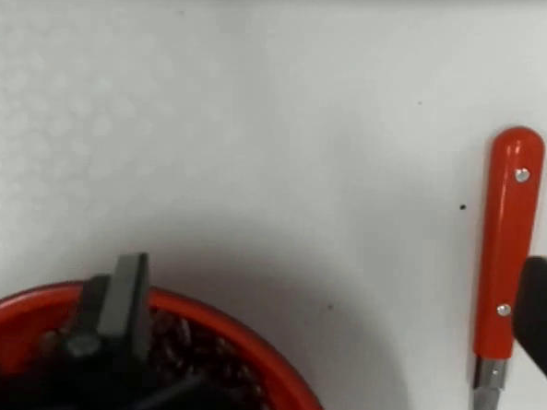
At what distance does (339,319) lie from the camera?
281 mm

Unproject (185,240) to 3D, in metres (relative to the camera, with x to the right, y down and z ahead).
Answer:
(-0.036, 0.015, 0.272)

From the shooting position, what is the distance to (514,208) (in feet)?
0.868

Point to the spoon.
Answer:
(505,240)

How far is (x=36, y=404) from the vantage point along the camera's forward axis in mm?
105

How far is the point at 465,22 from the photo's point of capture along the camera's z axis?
25.7 centimetres

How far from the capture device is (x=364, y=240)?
0.274 meters

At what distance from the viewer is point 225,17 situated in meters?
0.254

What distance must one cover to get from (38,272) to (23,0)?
0.359ft

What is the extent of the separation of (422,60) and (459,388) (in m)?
0.134

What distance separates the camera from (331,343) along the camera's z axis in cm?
28.3

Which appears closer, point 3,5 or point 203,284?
point 3,5

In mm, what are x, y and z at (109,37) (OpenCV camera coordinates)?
(-63, -64, 254)

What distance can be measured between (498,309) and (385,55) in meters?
0.106

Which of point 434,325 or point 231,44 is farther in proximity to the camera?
point 434,325

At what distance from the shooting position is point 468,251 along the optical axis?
0.276 m

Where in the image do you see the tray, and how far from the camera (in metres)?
(256, 54), 0.258 metres

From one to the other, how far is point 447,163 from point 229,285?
0.098 meters
